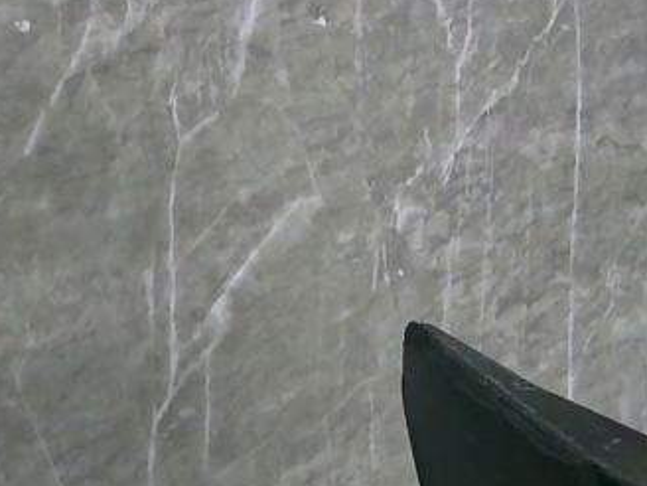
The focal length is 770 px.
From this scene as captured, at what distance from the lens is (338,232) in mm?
457

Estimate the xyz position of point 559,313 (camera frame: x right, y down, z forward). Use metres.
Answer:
(0.154, 0.047, 0.540)

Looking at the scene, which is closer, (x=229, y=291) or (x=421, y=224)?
(x=229, y=291)

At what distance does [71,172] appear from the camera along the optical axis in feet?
1.245

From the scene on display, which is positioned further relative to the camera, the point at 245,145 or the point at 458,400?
the point at 245,145

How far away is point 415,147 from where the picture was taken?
0.493m

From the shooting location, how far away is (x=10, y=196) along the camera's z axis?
362mm

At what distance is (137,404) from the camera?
0.384 meters

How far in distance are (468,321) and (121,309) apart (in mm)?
224

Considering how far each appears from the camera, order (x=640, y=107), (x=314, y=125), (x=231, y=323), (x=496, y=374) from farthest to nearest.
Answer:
1. (x=640, y=107)
2. (x=314, y=125)
3. (x=231, y=323)
4. (x=496, y=374)

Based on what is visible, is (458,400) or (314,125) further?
(314,125)

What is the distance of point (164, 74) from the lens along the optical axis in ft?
1.350

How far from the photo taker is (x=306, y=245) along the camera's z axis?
1.461ft

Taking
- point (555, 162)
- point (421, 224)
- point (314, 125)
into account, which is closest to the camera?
point (314, 125)

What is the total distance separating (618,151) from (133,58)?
361 mm

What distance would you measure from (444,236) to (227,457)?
0.194 meters

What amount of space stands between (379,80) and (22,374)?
10.77 inches

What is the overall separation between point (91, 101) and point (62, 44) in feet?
0.108

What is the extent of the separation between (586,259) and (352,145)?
0.198 m

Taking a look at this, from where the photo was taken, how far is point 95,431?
37.2cm

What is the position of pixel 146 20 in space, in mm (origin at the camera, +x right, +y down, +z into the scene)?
(-96, -120, 410)

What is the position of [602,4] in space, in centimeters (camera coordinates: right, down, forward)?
(20.1, -17.3, 59.6)

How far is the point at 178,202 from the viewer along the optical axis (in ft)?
1.339
